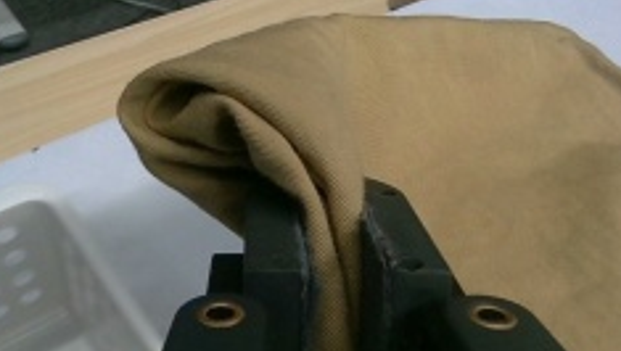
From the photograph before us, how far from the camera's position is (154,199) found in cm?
31.8

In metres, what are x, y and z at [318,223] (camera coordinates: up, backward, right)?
(-0.007, -0.086, 0.001)

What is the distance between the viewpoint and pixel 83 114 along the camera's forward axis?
0.371m

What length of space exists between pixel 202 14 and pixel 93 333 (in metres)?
0.295

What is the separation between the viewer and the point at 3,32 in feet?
4.149

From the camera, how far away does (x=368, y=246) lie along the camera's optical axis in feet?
0.277

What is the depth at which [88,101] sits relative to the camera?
1.245 ft

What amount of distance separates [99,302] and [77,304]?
43 mm

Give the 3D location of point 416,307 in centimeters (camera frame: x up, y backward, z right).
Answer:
(-1.7, -7.6, 1.4)

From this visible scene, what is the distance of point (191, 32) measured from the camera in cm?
44.3

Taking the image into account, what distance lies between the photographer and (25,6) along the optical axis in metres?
1.370

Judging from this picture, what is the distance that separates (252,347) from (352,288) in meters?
0.027

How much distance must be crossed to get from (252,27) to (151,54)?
8.7 centimetres

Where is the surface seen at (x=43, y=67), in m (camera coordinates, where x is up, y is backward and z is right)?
(0.076, -0.390, -0.187)

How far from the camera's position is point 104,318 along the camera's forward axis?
214mm

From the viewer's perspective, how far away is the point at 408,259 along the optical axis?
0.078 meters
